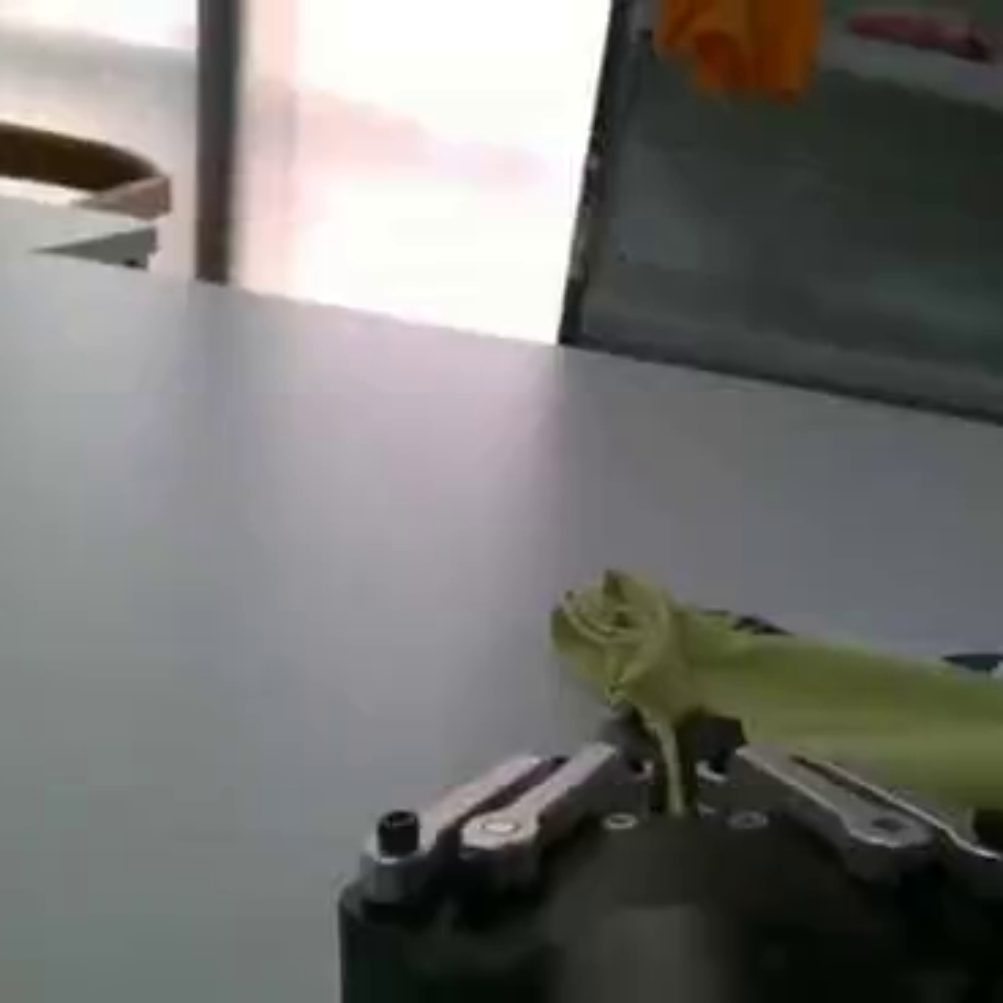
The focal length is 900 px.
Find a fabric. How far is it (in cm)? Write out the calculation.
Pixel: (759, 47)
Edge pixels: (660, 49), (813, 49)
Span in pixels = 813 - 660 = 153 px
Physical span: about 17.6 cm
Depth = focal length * physical span / span in pixels = 900 * 17.6 / 153 = 103.5 cm
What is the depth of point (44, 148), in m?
1.584
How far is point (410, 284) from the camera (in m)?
1.722
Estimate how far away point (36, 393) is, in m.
0.374
